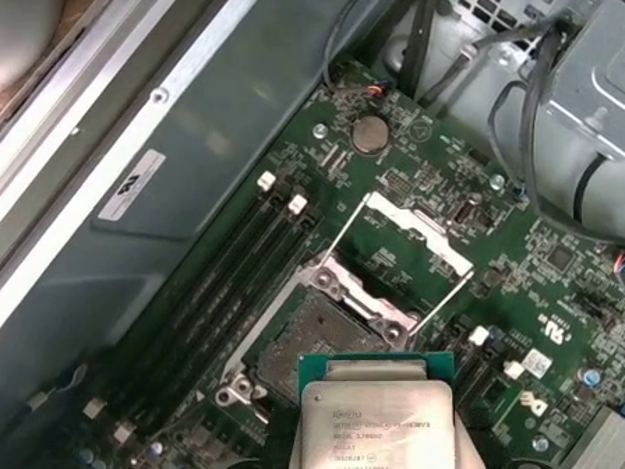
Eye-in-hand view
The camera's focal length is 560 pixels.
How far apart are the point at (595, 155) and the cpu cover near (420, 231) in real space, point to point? 11.1 centimetres.
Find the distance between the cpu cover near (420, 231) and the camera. 29.7 centimetres.
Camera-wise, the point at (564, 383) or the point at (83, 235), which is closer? The point at (83, 235).
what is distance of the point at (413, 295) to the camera 29.7 centimetres.
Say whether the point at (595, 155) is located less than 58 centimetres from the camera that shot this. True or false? True.
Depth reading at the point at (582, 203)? 30.3 centimetres.
